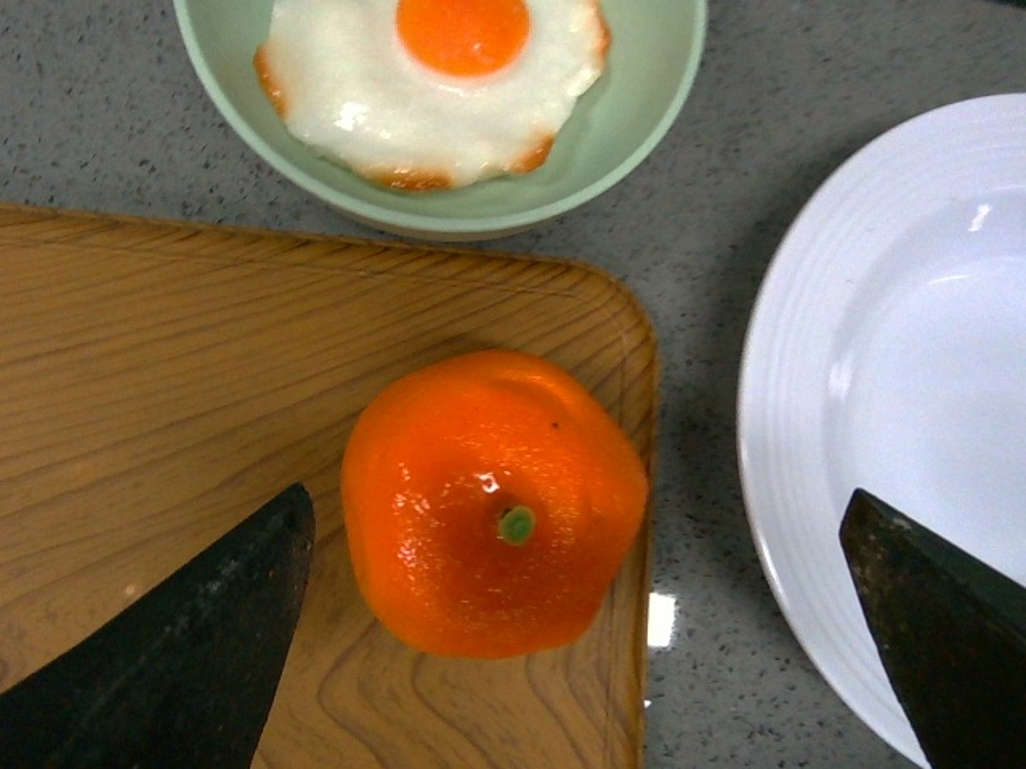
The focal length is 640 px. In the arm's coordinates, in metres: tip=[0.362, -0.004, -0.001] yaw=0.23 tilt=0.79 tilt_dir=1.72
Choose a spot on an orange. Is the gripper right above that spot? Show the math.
Orange: at (496, 499)
Spot straight below the gripper: (546, 523)
Gap right in the image ≈ -0.010 m
Gap up in the image ≈ 0.004 m
Image right, in the arm's axes = (cos(yaw), sin(yaw)) = (cos(0.23), sin(0.23)) = (0.974, 0.228)
Image up, in the arm's axes = (-sin(yaw), cos(yaw)) = (-0.228, 0.974)
Move = gap right * image right + gap up * image up = -0.010 * (0.974, 0.228) + 0.004 * (-0.228, 0.974) = (-0.011, 0.002) m
Goal = tip + move = (0.362, -0.004) + (-0.011, 0.002) = (0.351, -0.002) m
Distance to move = sqrt((-0.011)^2 + 0.002^2) = 0.011 m
Lined up (within 0.02 m)? 0.011 < 0.02, so yes
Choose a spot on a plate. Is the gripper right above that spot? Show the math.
Plate: at (898, 353)
Spot straight below the gripper: (546, 523)
Gap right in the image ≈ 0.134 m
Gap up in the image ≈ 0.066 m
Image right, in the arm's axes = (cos(yaw), sin(yaw)) = (cos(0.23), sin(0.23)) = (0.974, 0.228)
Image up, in the arm's axes = (-sin(yaw), cos(yaw)) = (-0.228, 0.974)
Move = gap right * image right + gap up * image up = 0.134 * (0.974, 0.228) + 0.066 * (-0.228, 0.974) = (0.115, 0.095) m
Goal = tip + move = (0.362, -0.004) + (0.115, 0.095) = (0.477, 0.091) m
Distance to move = sqrt(0.115^2 + 0.095^2) = 0.149 m
Lined up (within 0.02 m)? 0.149 >= 0.02, so no
